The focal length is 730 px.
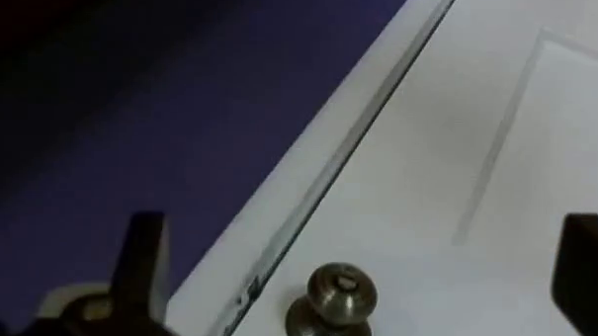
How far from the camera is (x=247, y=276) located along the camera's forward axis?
22.90 inches

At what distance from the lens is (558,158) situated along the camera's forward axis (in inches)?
32.42

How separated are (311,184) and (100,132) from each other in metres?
0.207

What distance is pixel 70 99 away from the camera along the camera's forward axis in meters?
0.701

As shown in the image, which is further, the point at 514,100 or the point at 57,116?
the point at 514,100

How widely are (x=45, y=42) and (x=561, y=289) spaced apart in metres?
0.694

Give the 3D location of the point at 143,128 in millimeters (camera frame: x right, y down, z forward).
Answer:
(-152, -38, 695)

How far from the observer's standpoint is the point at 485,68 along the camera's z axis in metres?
0.930

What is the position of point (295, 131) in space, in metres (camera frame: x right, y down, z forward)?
(-0.005, -0.037, 0.742)

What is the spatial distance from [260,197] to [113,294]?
1.722 ft

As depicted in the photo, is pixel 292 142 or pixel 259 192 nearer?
pixel 259 192

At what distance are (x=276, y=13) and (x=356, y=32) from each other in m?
0.102

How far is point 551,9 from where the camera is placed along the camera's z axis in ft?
3.579

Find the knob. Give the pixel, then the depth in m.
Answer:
(343, 294), 0.536 m

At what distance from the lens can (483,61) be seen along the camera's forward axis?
94.1 cm

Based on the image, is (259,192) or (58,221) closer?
(58,221)

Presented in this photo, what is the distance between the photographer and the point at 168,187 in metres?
0.647

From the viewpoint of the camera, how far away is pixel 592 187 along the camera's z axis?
2.621ft
